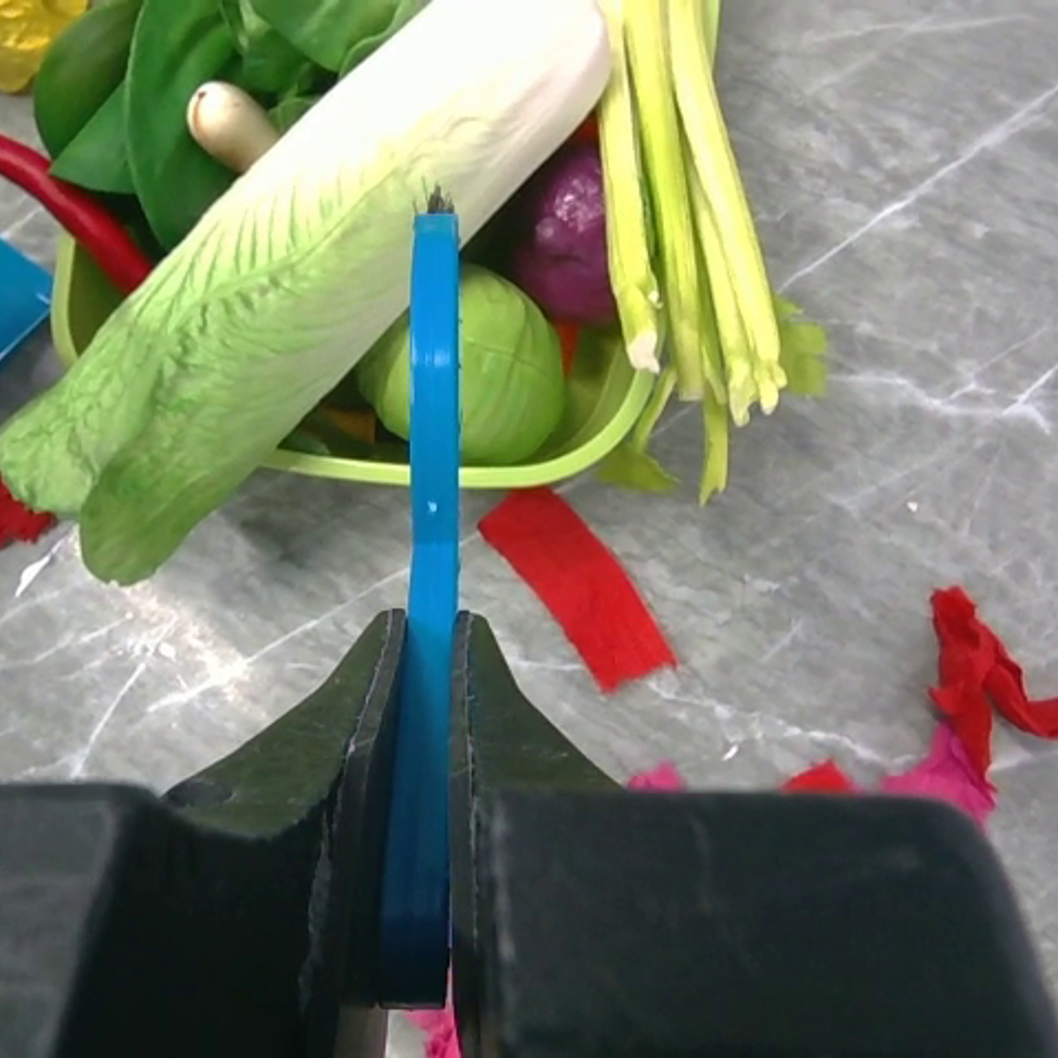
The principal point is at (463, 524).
- Locate the red strip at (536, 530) in 3D relative to the camera. Output x, y, z in centimeters, where the axes are x right, y down, z forward.
= 3.8, 0.3, 44.3
